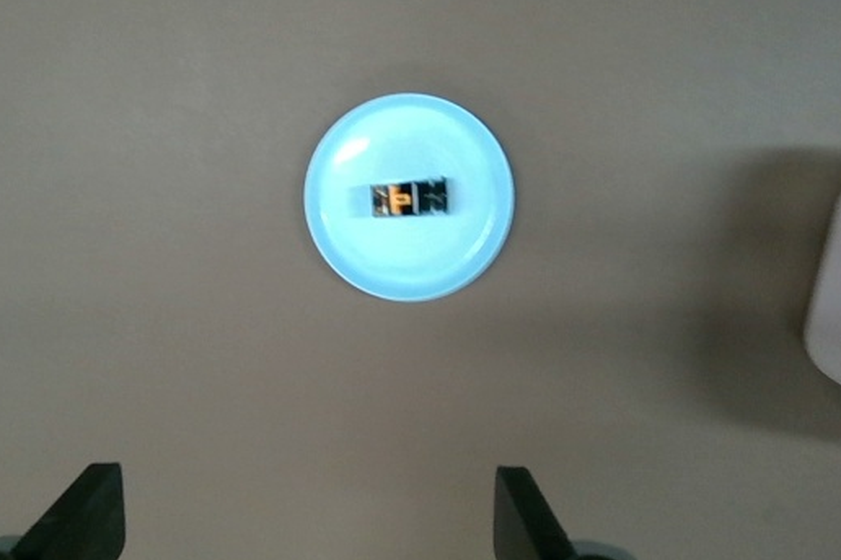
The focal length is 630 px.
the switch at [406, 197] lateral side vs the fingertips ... right
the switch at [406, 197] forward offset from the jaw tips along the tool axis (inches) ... 15.5
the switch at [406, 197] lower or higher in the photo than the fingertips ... higher
